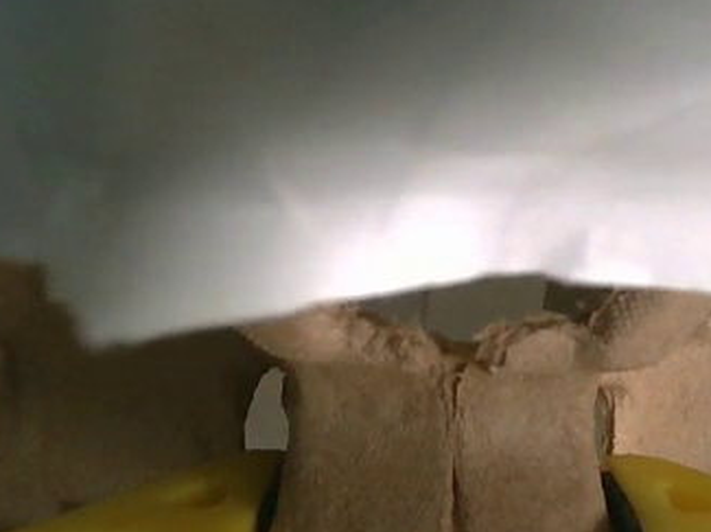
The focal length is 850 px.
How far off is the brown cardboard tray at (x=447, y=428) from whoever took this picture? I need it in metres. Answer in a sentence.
From the lens, the brown cardboard tray at (x=447, y=428) is about 0.070 metres away.
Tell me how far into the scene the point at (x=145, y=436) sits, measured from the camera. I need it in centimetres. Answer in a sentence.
The point at (x=145, y=436) appears at a camera distance of 10.9 centimetres.
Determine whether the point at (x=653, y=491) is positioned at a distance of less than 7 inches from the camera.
Yes.
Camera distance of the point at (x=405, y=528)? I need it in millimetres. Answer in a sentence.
Measured from the camera, the point at (x=405, y=528) is 69 millimetres away.
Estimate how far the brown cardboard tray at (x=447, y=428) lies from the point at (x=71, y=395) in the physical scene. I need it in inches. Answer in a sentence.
The 3D distance between the point at (x=71, y=395) and the brown cardboard tray at (x=447, y=428) comes to 2.2 inches.
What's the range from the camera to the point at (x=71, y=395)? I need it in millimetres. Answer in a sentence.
Measured from the camera, the point at (x=71, y=395) is 108 millimetres away.
